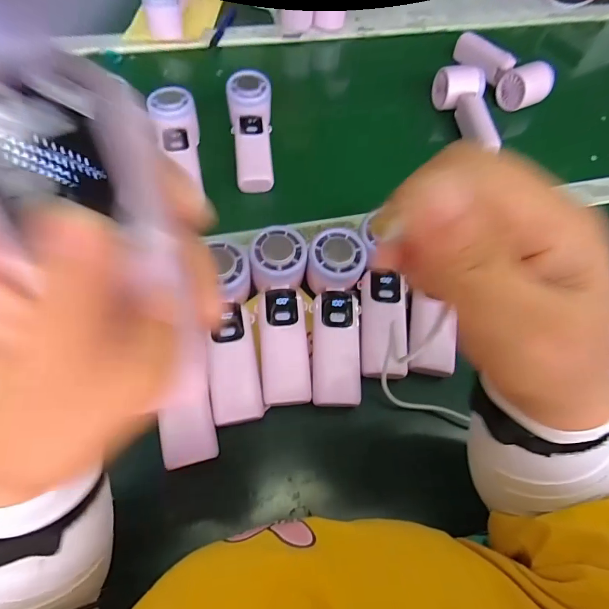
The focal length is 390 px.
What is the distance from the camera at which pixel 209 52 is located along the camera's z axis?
64.4cm

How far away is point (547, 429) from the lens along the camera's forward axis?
17.6 cm

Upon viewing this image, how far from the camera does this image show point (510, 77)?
586 mm

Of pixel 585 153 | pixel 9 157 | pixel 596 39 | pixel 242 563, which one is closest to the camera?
pixel 9 157

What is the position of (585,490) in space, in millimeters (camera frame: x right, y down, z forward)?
(155, 102, 216)

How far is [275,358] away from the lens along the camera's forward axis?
35.4 cm

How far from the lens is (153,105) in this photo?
0.479m

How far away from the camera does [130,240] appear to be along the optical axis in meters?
0.097

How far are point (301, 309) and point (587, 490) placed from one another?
241 mm

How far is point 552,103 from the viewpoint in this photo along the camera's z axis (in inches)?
50.33

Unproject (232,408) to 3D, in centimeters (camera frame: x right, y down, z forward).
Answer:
(-6.2, 8.8, 33.4)

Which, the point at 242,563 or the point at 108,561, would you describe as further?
the point at 108,561

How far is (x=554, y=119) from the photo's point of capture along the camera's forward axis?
1280mm

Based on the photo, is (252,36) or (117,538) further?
(252,36)

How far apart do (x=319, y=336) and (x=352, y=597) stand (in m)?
0.201

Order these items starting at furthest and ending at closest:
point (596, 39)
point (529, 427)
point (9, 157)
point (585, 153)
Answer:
point (585, 153), point (596, 39), point (529, 427), point (9, 157)

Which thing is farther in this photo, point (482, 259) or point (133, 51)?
point (133, 51)

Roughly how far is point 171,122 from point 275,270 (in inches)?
9.87

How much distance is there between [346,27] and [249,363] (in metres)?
0.651

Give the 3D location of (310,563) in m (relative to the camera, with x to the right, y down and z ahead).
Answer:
(0.004, 0.148, 0.225)

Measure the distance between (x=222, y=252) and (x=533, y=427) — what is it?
28.0cm

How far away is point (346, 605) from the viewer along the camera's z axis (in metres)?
0.199

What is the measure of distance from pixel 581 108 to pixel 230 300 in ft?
4.526
